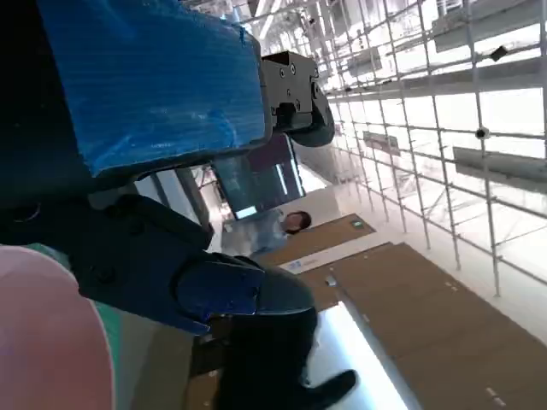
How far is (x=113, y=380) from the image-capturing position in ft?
1.078

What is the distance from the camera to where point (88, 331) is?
331 millimetres

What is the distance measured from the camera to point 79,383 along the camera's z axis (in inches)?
12.49

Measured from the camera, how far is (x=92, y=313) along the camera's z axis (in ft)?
1.090

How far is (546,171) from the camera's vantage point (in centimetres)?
249.7

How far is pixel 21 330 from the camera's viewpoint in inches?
12.10

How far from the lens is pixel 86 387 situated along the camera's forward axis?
12.51 inches

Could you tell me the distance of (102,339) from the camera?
33.4 centimetres

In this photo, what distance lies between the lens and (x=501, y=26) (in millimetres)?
2287
